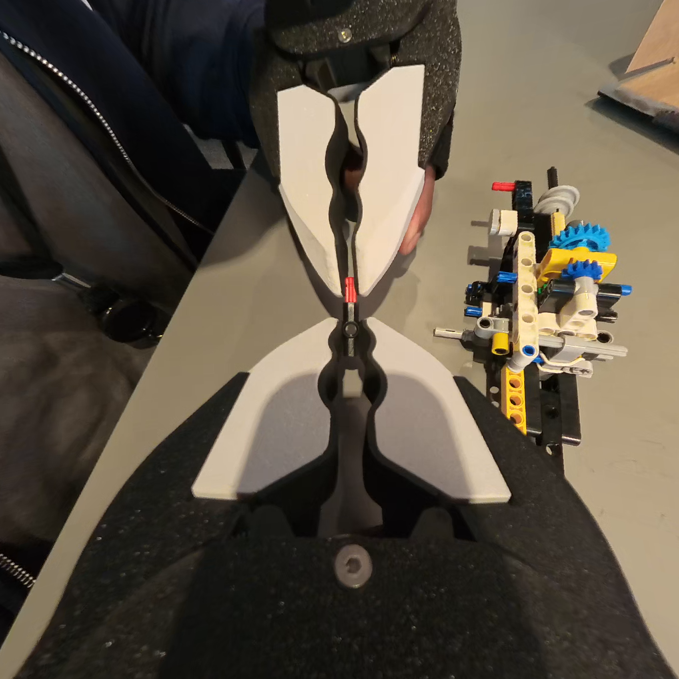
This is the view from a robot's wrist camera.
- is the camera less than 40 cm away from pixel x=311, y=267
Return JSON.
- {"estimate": true}
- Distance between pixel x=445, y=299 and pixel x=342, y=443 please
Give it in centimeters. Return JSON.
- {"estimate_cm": 10.3}
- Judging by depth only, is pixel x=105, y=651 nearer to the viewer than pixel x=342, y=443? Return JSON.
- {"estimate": true}
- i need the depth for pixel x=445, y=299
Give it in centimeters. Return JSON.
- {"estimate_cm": 19.2}
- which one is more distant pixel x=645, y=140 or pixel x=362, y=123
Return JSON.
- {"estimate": "pixel x=645, y=140"}
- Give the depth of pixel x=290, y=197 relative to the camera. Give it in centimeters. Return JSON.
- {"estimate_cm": 14.1}
